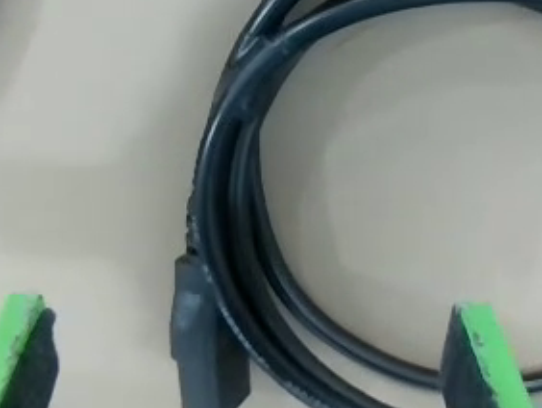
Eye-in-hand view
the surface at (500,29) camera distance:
16.9 centimeters
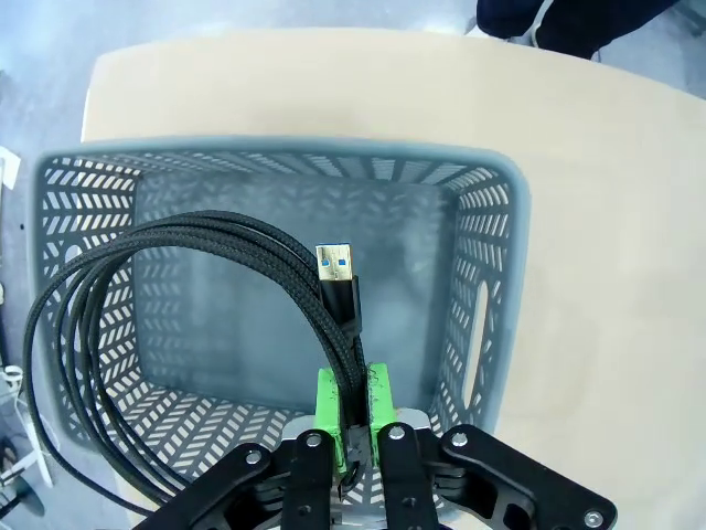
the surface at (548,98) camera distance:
29.8 centimeters
